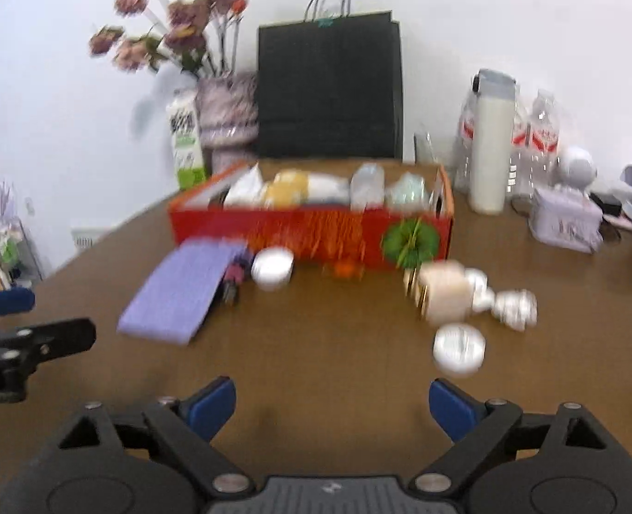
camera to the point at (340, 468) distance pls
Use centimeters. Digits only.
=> 17
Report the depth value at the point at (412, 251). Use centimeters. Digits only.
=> 33
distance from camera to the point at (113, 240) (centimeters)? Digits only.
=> 52
